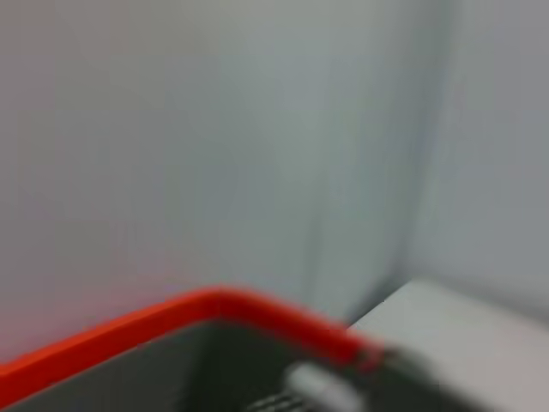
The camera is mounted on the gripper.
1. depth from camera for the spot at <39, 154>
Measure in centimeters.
29.6 centimeters
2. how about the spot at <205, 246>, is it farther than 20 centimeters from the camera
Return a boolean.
true
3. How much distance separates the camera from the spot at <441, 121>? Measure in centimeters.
82.4 centimeters
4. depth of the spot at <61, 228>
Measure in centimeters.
32.1 centimeters
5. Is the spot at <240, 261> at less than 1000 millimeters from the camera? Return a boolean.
true
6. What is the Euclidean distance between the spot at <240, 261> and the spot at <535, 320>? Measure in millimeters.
569 millimeters
